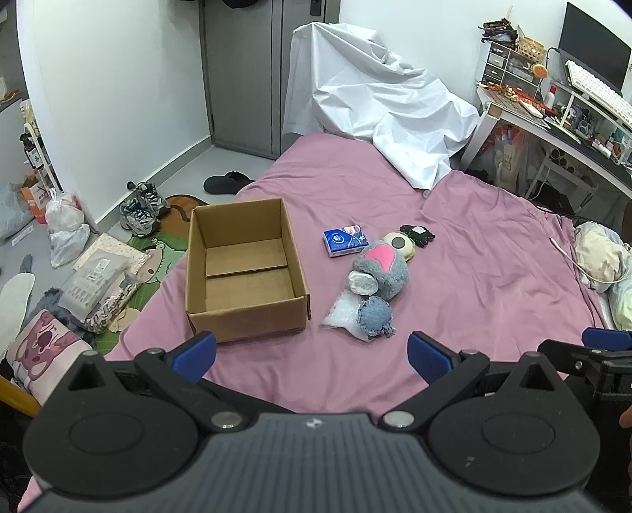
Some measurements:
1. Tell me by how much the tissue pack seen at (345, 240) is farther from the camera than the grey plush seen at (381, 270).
98 millimeters
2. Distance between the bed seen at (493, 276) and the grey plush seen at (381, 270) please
248 millimeters
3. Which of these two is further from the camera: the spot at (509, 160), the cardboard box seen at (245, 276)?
the spot at (509, 160)
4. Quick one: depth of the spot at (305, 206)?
580 millimeters
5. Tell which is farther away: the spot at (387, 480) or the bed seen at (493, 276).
the bed seen at (493, 276)
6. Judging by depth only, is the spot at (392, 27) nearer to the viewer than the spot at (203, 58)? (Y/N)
Y
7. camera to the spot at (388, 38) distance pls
882 millimeters
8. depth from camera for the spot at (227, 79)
1318 millimeters
